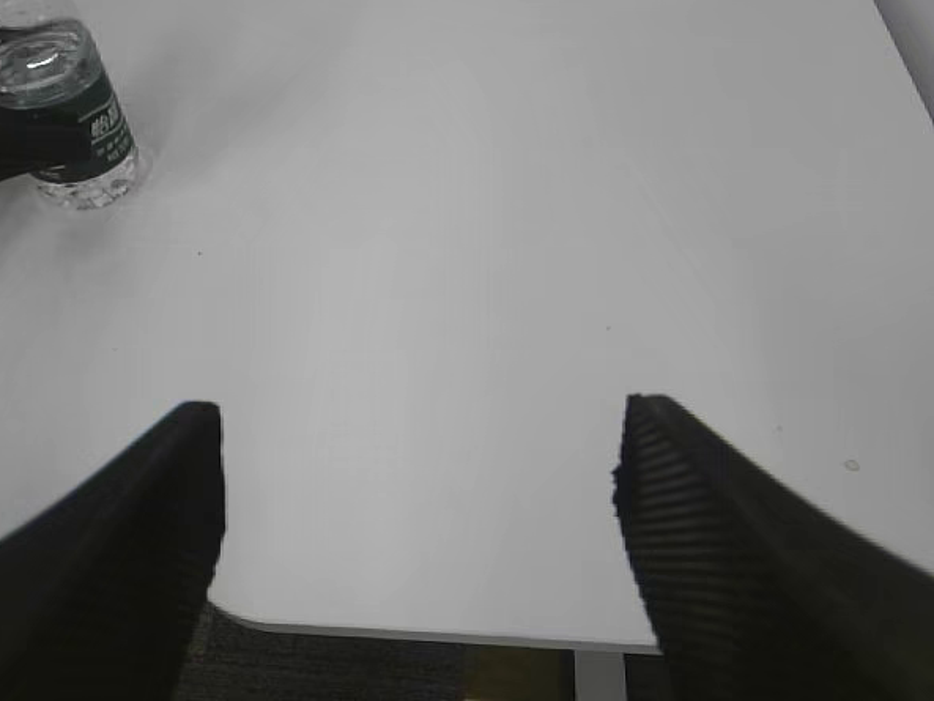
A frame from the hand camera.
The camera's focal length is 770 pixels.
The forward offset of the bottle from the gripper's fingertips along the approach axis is 291 millimeters.
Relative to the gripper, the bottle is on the left.
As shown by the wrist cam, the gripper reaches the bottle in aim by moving up.
